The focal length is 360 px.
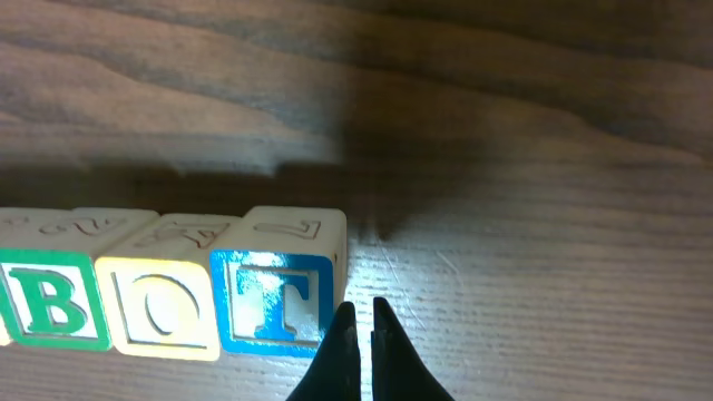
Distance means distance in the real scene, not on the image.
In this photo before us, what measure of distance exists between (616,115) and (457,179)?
45mm

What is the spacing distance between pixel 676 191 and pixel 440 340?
0.271 ft

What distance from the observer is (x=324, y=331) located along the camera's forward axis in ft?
0.29

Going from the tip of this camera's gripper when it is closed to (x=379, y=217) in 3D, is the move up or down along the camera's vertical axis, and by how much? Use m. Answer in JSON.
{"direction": "up", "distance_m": 0.029}

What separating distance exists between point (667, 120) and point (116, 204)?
0.541 feet

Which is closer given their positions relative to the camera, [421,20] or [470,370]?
[421,20]

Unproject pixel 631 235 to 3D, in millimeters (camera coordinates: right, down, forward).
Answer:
(83, 11, 106)

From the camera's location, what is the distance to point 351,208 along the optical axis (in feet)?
0.36

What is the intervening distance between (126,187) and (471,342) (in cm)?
12.5

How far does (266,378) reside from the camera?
0.14 m

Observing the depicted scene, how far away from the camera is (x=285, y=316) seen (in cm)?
8.8

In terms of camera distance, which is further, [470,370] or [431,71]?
[470,370]

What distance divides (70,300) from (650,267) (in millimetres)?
164

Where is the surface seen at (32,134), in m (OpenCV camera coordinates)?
(-0.101, -0.020, 0.113)

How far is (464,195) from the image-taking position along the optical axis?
0.11m

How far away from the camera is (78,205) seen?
11.9 cm

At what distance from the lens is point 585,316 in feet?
0.38

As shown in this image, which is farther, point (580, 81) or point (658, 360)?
point (658, 360)

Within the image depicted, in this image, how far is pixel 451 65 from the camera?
0.10 m

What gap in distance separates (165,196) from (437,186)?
8.5 centimetres

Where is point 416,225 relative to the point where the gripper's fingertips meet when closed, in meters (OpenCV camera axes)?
(0.020, -0.027, 0.016)

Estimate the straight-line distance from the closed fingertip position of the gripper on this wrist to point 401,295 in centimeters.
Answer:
2.9

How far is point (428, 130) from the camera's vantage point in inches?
4.02

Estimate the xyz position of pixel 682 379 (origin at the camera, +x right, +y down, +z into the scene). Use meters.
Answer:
(0.110, 0.060, 0.120)

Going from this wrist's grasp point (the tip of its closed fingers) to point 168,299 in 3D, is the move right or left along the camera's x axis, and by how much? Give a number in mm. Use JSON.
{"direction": "left", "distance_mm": 46}
